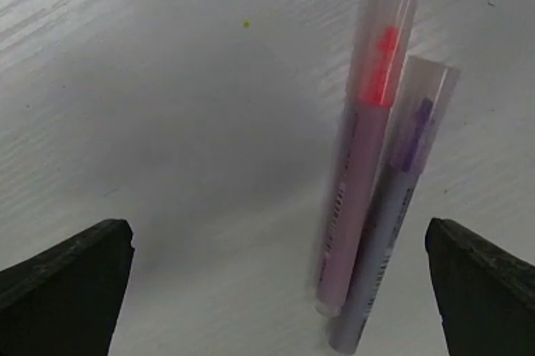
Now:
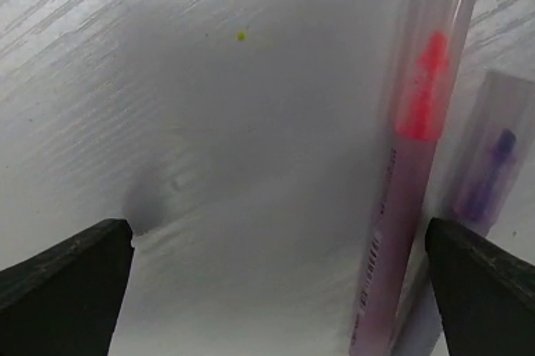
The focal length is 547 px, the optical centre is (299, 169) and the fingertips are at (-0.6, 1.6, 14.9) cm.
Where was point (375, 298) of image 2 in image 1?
[339, 242]
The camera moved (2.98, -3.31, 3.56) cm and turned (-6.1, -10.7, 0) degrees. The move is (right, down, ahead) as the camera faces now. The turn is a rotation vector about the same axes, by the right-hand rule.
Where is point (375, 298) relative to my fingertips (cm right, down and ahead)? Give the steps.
In image 1: (339, 242)
Lens distortion: small
Without the rotation = (339, 242) rotated by (6.1, 10.7, 0) degrees = (444, 185)
Disparity in y = 185 - 298 = -113 px
Pixels from centre = 185 - 169 = 16 px
Depth = (focal length × move down - pixels from centre × move ahead) / disparity = (547 × (-3.31) - 16 × 3.56) / (-113) = (-1810.57 - 56.96) / (-113) = -1867.53 / (-113) = 16.5 cm
Right of the camera = (x - centre x) × depth / focal length = (375 - 299) × 16.5 / 547 = 2.3 cm
Down from the camera = (y - centre y) × depth / focal length = (298 - 169) × 16.5 / 547 = 3.9 cm
From the fingertips = (right, down, depth) - fingertips = (2.3, 3.9, 16.5) - (-0.6, 1.6, 14.9) = (2.9, 2.3, 1.6) cm
Between the fingers? no
